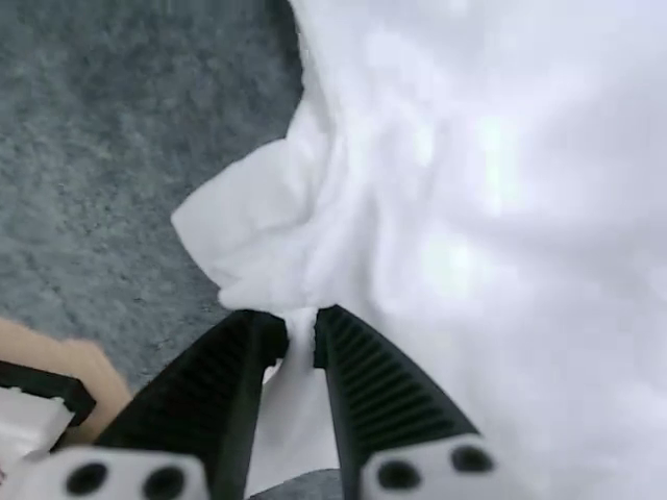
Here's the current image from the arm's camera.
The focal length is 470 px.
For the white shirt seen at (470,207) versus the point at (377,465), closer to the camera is the point at (377,465).
